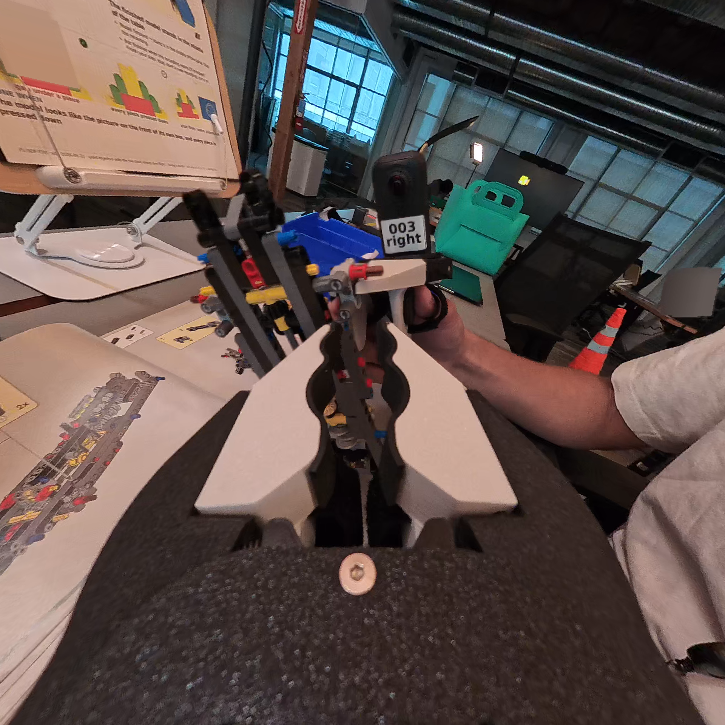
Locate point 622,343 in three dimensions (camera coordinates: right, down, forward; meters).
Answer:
(3.261, -0.234, 3.810)

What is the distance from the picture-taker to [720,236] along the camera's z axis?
4959mm

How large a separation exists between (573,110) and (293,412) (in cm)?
725.8

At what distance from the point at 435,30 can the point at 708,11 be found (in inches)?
140.93

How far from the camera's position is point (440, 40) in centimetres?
462.4

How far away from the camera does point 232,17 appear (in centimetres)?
399.4

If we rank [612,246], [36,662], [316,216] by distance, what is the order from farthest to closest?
[612,246] → [316,216] → [36,662]

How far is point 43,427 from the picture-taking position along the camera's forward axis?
216mm

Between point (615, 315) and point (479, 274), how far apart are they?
1196 mm

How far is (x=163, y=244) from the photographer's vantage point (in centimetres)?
52.1

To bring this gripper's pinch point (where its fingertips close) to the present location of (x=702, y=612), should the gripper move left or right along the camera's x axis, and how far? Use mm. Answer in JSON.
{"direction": "right", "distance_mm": 262}

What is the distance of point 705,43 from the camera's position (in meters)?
3.265

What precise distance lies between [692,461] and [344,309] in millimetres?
373

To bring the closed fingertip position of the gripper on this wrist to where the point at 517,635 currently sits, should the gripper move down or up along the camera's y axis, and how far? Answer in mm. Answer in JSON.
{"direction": "down", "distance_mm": 53}

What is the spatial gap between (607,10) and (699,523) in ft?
18.711

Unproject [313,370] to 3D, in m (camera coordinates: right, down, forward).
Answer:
(-0.017, 0.003, 0.104)

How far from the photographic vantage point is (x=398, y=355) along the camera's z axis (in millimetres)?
113

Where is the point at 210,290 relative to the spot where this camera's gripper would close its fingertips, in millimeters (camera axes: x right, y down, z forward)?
(-73, -20, -6)

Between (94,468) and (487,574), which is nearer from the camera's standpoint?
(487,574)

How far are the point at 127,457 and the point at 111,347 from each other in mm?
112

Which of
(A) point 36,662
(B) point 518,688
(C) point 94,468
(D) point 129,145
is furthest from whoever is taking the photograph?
(D) point 129,145

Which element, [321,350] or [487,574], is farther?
[321,350]

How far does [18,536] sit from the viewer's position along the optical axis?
17.3cm

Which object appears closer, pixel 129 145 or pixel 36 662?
pixel 36 662

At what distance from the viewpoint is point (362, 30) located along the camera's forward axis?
4.706 m

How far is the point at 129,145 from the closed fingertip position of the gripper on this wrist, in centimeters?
37.5

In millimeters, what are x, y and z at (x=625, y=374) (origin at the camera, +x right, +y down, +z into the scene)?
(313, 14, 362)
